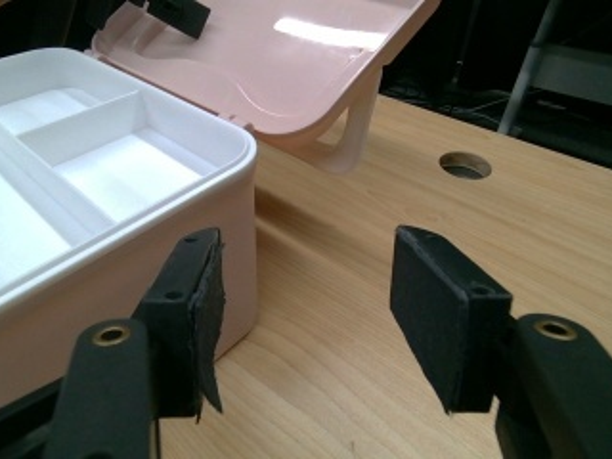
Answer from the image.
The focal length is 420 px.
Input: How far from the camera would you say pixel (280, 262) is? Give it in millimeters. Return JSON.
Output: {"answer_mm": 315}
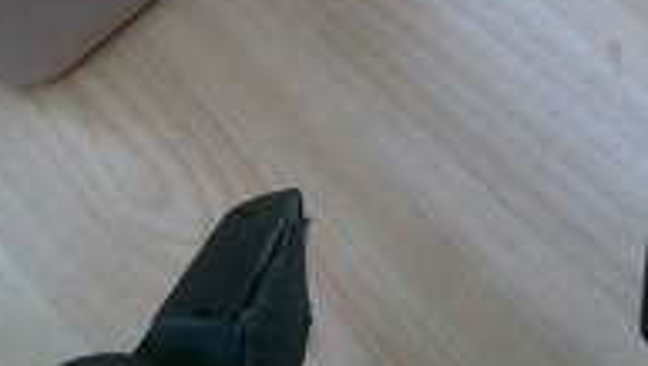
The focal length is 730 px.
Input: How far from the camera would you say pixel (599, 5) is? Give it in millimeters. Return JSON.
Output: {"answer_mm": 177}
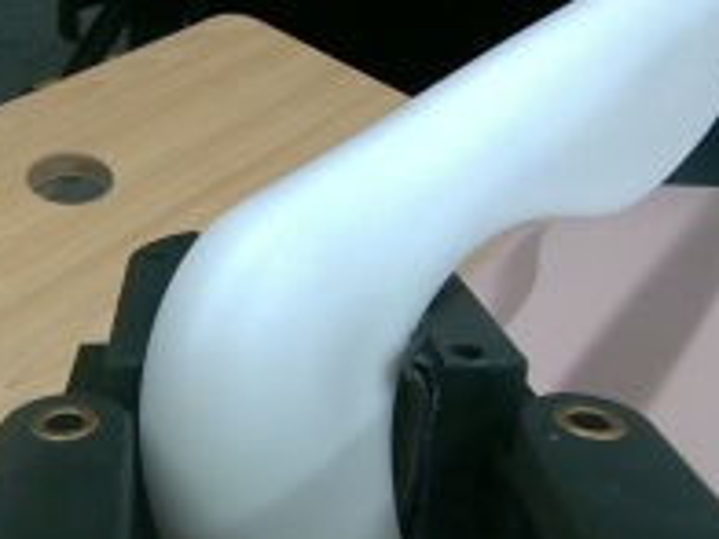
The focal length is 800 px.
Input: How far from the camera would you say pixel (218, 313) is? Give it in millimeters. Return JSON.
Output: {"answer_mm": 79}
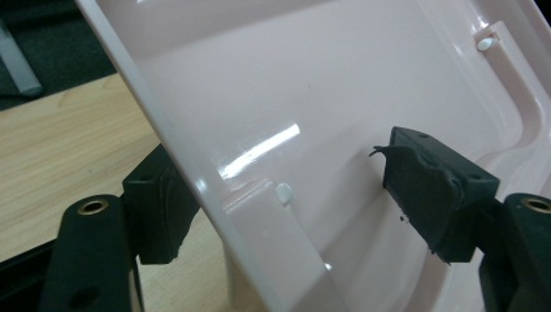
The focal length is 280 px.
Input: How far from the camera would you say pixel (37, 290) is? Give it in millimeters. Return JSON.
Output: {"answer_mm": 62}
